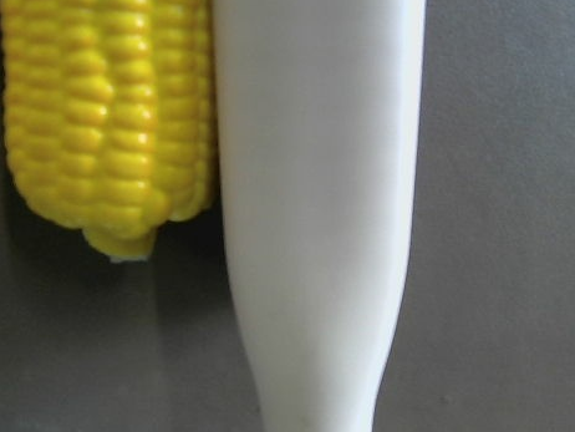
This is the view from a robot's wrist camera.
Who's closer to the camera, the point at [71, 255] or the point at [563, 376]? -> point at [71, 255]
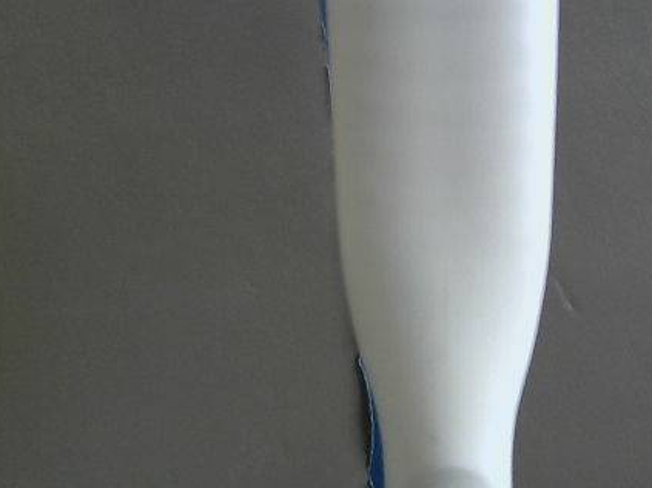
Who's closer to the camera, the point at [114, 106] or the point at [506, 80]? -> point at [506, 80]
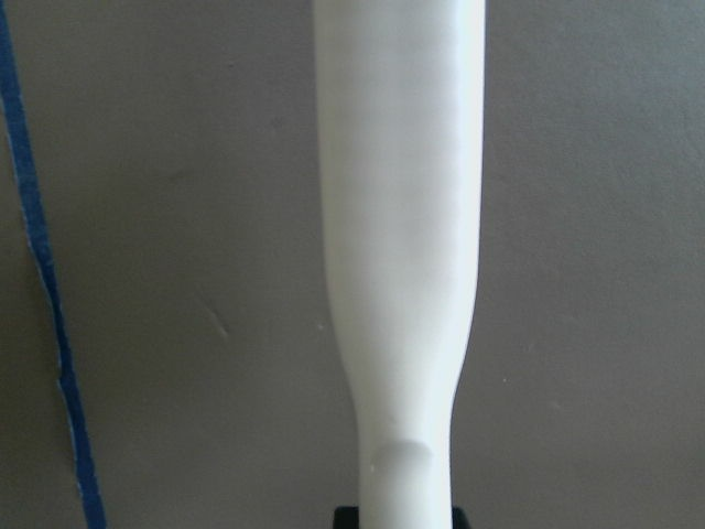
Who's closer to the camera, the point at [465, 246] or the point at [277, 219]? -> point at [465, 246]
